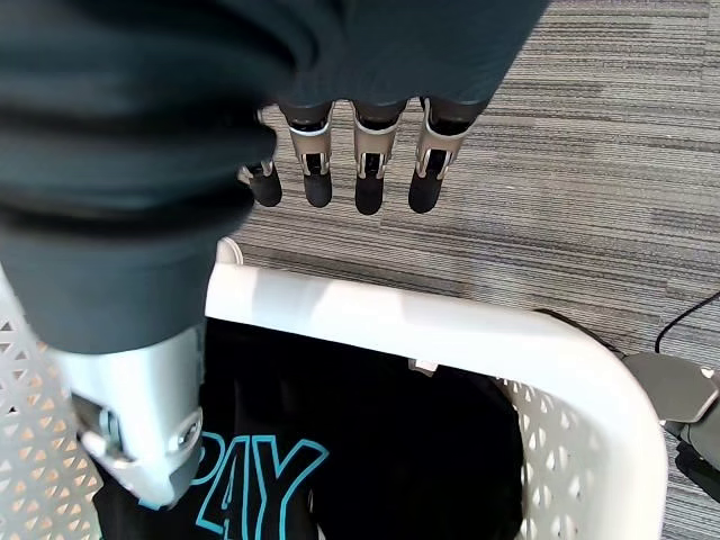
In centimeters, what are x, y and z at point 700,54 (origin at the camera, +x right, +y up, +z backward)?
(50.8, 33.1, -48.6)

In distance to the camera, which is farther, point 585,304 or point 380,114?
point 585,304

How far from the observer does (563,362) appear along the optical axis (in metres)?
0.089

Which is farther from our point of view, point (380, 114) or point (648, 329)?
point (648, 329)

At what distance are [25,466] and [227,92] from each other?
255mm

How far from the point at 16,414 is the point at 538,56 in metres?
0.736

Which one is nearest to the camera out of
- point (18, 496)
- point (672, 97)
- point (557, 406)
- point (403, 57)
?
point (403, 57)

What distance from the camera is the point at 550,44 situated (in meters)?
0.543

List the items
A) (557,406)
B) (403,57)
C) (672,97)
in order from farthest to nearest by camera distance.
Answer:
(672,97) → (557,406) → (403,57)

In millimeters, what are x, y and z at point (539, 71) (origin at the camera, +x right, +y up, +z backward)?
(303, 334, -547)

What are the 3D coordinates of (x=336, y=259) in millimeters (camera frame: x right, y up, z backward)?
(-11, 52, -656)

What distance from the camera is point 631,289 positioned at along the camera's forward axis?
51.4 cm

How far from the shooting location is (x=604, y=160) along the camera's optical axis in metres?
0.523

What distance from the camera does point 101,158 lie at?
0.042 m

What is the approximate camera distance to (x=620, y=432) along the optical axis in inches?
3.62

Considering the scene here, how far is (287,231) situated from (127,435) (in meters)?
0.637

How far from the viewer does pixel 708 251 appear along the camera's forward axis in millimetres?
487

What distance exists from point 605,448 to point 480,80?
3.90 inches

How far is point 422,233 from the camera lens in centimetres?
60.2

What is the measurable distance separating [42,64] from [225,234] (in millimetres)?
30

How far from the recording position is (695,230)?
49.1 centimetres

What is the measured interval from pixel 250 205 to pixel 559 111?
641 millimetres

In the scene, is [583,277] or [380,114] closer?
[380,114]
